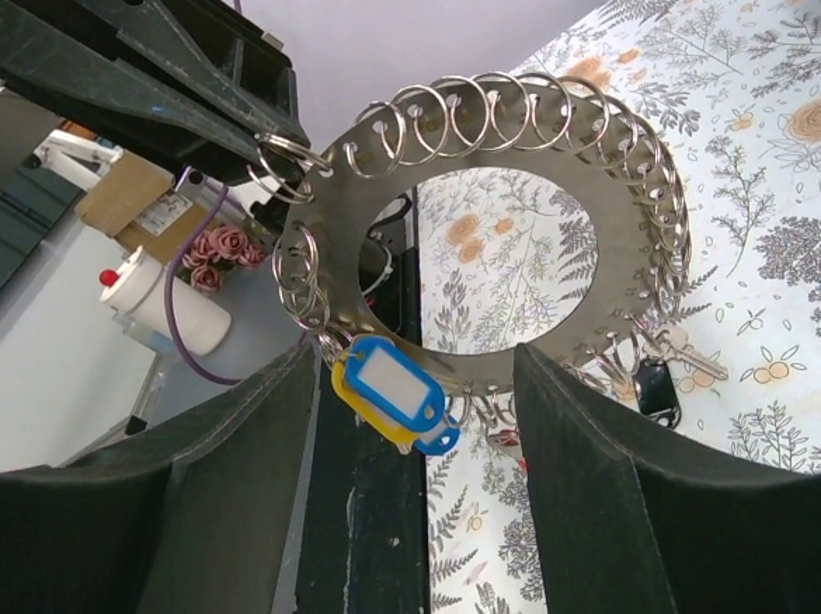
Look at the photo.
Would the key at <674, 337> remain out ahead of the end effector after it moves 0.2 meters forward?

nope

Would the gripper have to move left or right to meet the key at <674, 337>?

right

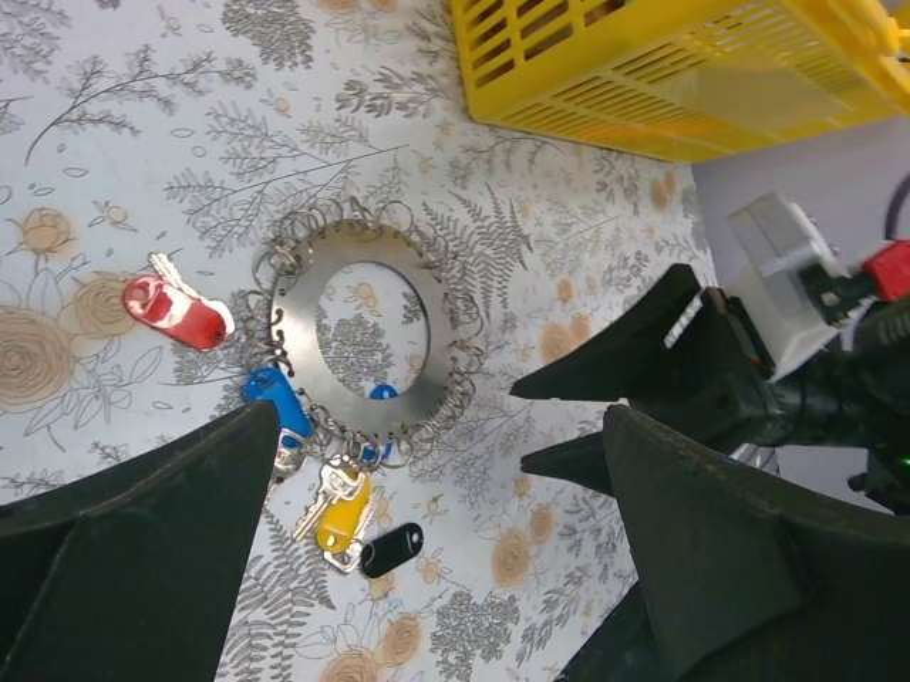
Would the red key at <152, 301> remain out ahead of the end effector after it moves 0.2 meters forward?

nope

Would the gripper have to move left or right to meet the blue key at <266, 384>?

left

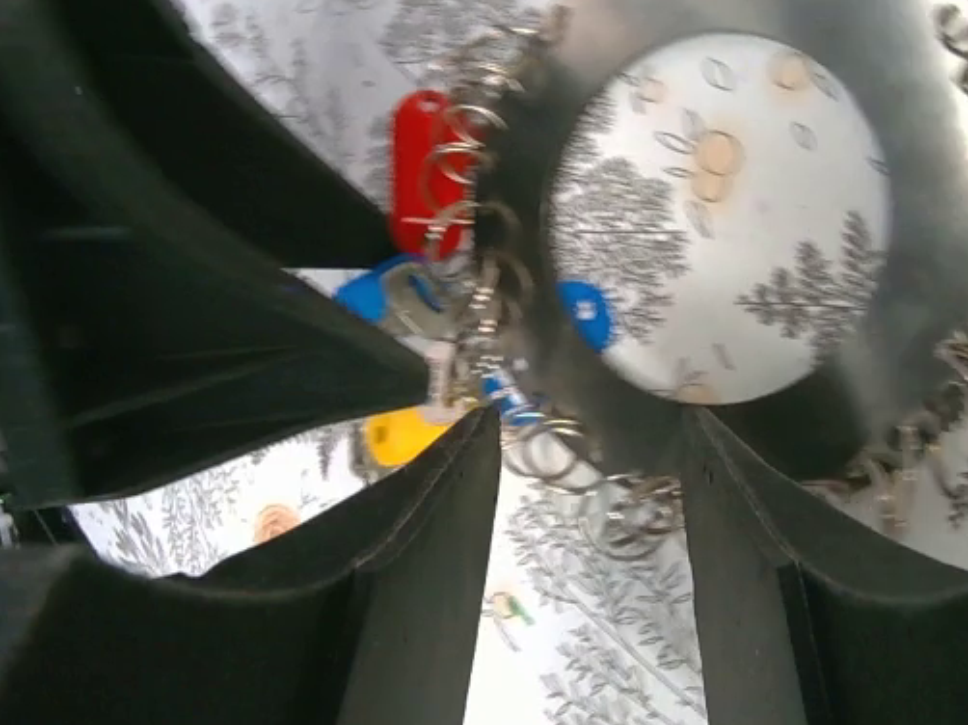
Would the red key at <421, 130> remain out ahead of the end effector after it moves 0.061 meters forward?

yep

Would the gripper have to move left or right to meet the red key at <421, 130>?

left

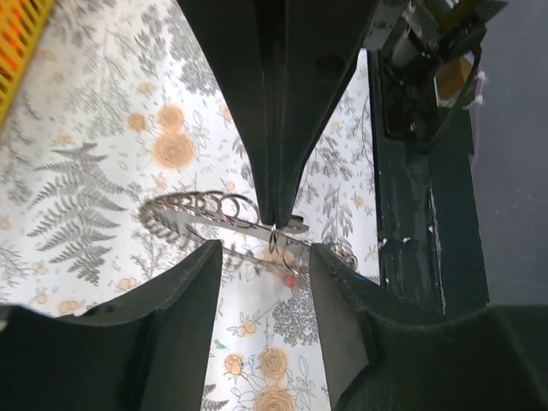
Would the yellow basket at <23, 17> remain out ahead of the end effector after it moves 0.64 meters forward?

nope

Would the gripper have to move left or right to meet the yellow basket at <23, 17>?

left

